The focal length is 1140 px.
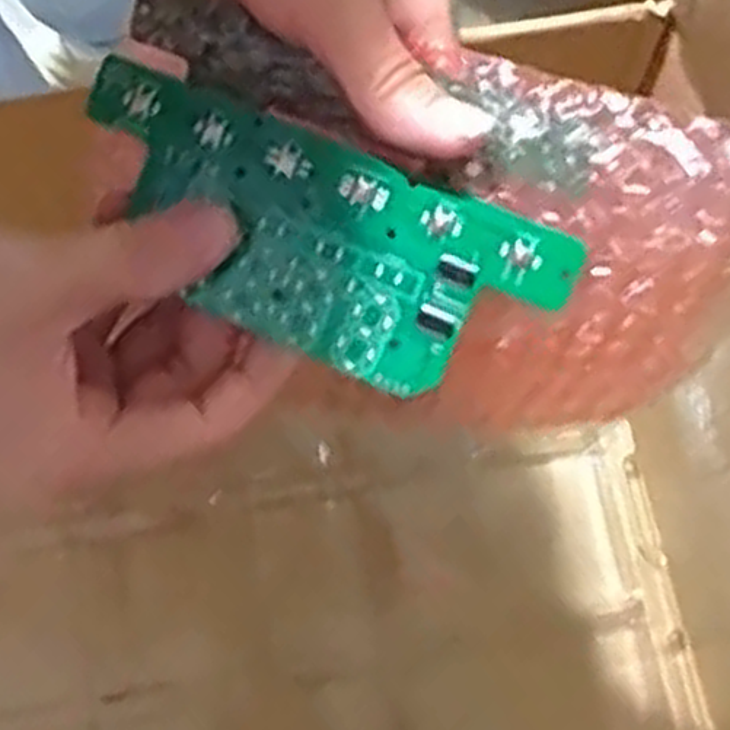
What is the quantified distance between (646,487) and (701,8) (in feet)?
1.032

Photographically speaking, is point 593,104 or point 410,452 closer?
point 593,104

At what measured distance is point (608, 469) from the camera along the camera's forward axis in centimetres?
67.7

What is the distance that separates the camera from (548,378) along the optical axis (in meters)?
0.320

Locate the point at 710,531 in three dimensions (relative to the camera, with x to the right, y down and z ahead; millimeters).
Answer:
(177, 85, 592)

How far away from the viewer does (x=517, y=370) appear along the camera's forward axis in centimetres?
31.6

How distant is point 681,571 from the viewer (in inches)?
25.20

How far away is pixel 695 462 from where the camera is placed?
1.941 feet

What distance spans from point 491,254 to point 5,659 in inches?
18.43

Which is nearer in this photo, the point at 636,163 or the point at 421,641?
the point at 636,163

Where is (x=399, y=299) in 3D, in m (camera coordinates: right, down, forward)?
(0.009, -0.017, 0.295)

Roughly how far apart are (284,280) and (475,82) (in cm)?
7.1

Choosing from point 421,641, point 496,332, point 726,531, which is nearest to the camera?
point 496,332

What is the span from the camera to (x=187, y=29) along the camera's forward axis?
1.037ft

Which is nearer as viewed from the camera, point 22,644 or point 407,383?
point 407,383

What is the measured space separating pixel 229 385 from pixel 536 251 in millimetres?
87

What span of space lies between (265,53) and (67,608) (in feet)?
1.425

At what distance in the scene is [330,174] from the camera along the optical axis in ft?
0.973

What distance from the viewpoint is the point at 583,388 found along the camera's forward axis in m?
0.328

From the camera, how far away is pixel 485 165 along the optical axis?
289 mm

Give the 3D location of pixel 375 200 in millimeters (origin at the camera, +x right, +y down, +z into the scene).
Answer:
(3, -43, 294)

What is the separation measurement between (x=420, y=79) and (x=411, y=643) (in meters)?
0.526

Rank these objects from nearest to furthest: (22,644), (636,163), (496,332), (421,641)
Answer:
(636,163) → (496,332) → (22,644) → (421,641)
